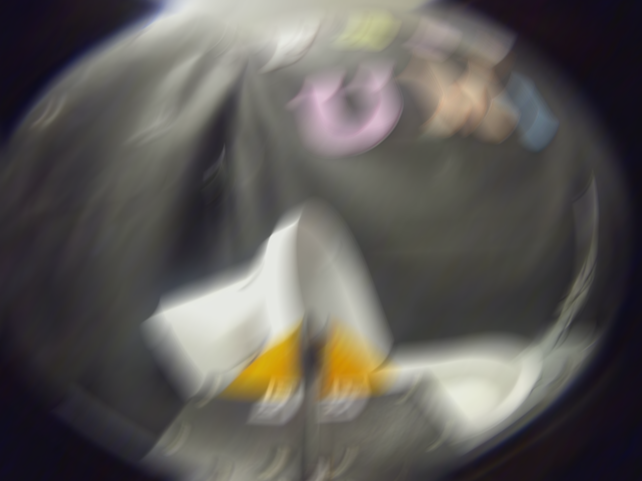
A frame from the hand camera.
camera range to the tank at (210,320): 15.0 cm
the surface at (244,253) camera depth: 60.2 cm
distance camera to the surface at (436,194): 55.3 cm
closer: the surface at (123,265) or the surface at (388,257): The surface at (123,265)
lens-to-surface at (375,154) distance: 58.5 cm
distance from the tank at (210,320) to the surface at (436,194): 62.4 cm
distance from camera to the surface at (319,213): 65.9 cm
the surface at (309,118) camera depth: 61.3 cm
